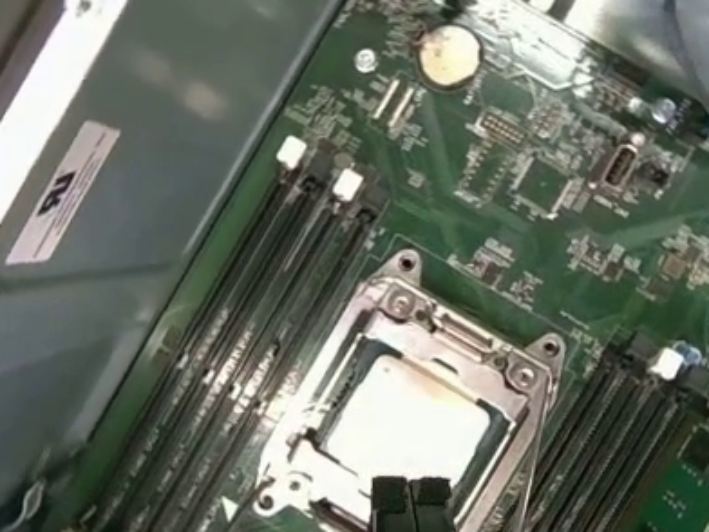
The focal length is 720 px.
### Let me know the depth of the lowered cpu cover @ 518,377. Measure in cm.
About 23 centimeters.

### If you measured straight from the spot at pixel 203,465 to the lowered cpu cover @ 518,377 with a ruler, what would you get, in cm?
Straight line: 11 centimeters.

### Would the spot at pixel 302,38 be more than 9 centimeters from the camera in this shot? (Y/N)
Y

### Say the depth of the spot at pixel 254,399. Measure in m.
I'd estimate 0.24 meters.

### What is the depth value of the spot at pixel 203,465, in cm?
Roughly 25 centimeters from the viewpoint.

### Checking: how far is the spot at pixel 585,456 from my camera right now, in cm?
It's 24 centimeters away.

